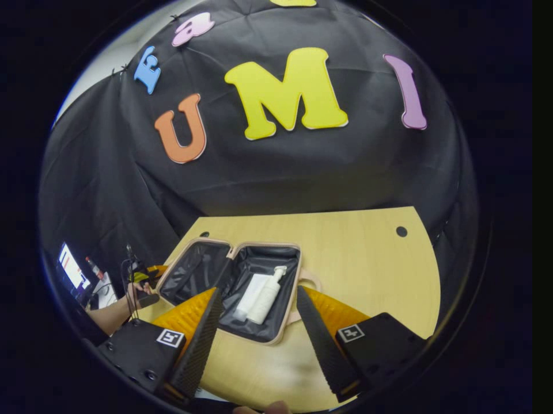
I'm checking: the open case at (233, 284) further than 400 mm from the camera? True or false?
True.
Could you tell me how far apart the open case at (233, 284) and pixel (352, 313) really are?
503 mm.
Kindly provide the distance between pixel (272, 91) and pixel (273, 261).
634 mm.
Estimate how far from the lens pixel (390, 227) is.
580 mm.
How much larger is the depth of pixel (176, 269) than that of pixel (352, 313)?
457 mm.
